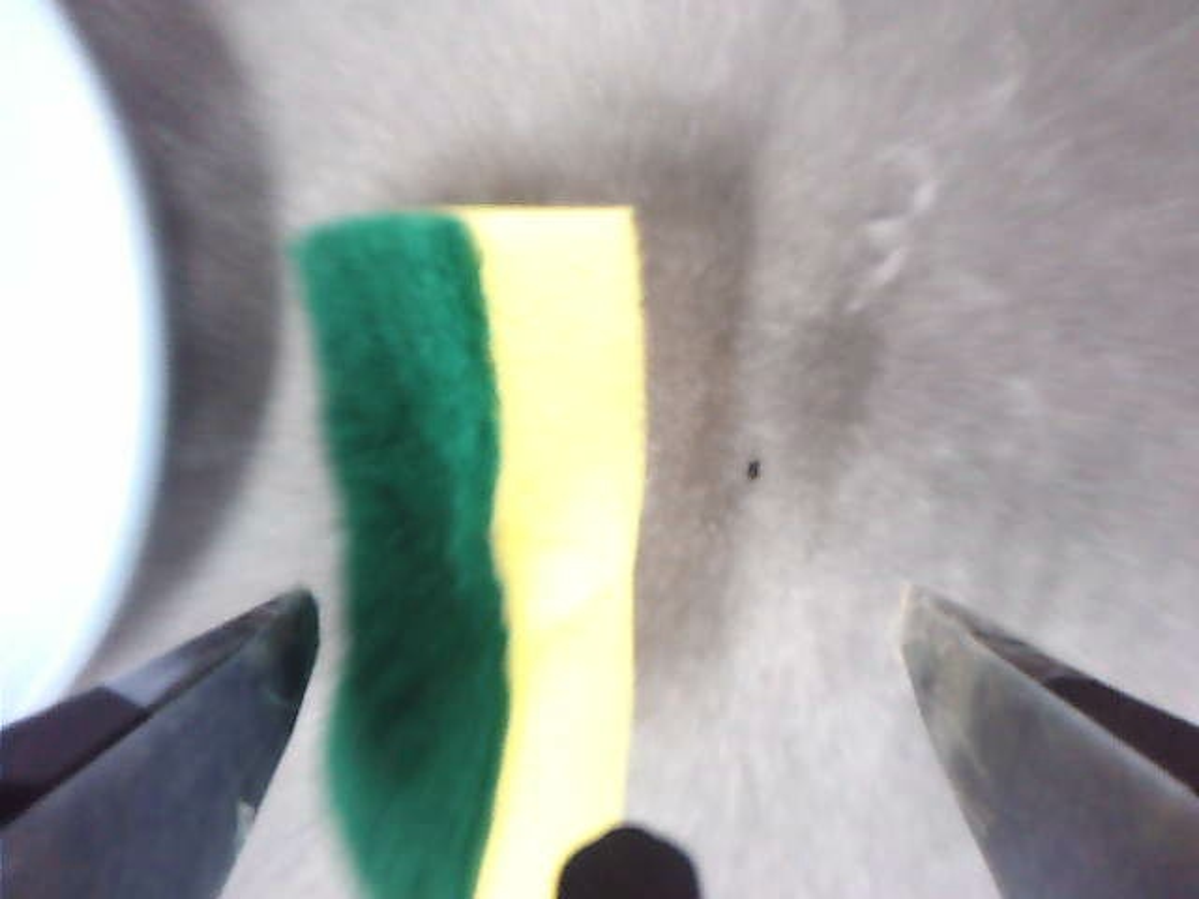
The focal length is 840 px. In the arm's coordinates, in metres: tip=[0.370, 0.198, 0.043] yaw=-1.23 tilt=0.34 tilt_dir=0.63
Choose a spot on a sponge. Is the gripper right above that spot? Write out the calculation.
Sponge: pixel (489, 620)
Going straight down, the gripper lands at: (619, 595)
Offset right in the picture ≈ -0.022 m
Offset up in the picture ≈ -0.005 m
Picture right, in the arm's axes = (cos(yaw), sin(yaw)) = (cos(-1.23), sin(-1.23)) = (0.334, -0.942)
Picture up, in the arm's axes = (-sin(yaw), cos(yaw)) = (0.942, 0.334)
Move = offset right * picture right + offset up * picture up = -0.022 * (0.334, -0.942) + (-0.005) * (0.942, 0.334) = (-0.012, 0.019) m
Goal = tip + move = (0.370, 0.198) + (-0.012, 0.019) = (0.358, 0.217) m
Length of the move = sqrt((-0.012)^2 + 0.019^2) = 0.022 m
Lined up (within 0.02 m)? 0.022 >= 0.02, so no
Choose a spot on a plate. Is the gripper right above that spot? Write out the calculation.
Plate: pixel (47, 375)
Going straight down, the gripper lands at: (619, 595)
Offset right in the picture ≈ -0.115 m
Offset up in the picture ≈ 0.037 m
Picture right, in the arm's axes = (cos(yaw), sin(yaw)) = (cos(-1.23), sin(-1.23)) = (0.334, -0.942)
Picture up, in the arm's axes = (-sin(yaw), cos(yaw)) = (0.942, 0.334)
Move = offset right * picture right + offset up * picture up = -0.115 * (0.334, -0.942) + 0.037 * (0.942, 0.334) = (-0.004, 0.121) m
Goal = tip + move = (0.370, 0.198) + (-0.004, 0.121) = (0.366, 0.319) m
Length of the move = sqrt((-0.004)^2 + 0.121^2) = 0.121 m
Lined up (within 0.02 m)? 0.121 >= 0.02, so no
